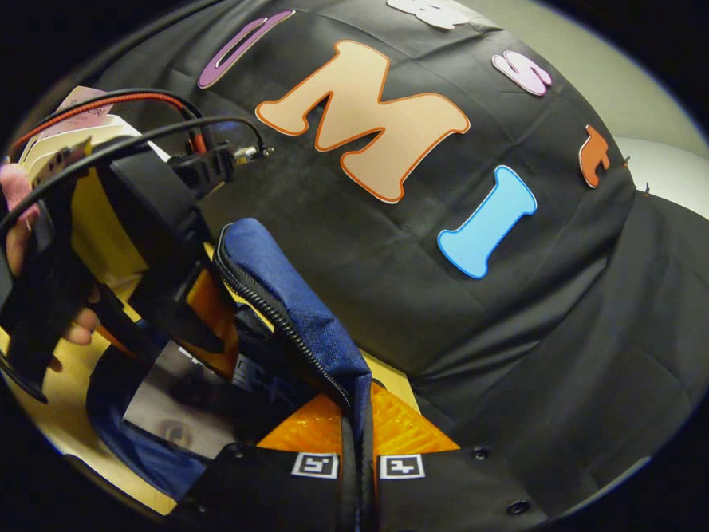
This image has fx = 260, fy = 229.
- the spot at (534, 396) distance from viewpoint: 53.9cm
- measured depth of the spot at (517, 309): 61.1cm
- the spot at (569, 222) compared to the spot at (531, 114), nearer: The spot at (531, 114)
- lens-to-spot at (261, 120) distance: 44.8cm
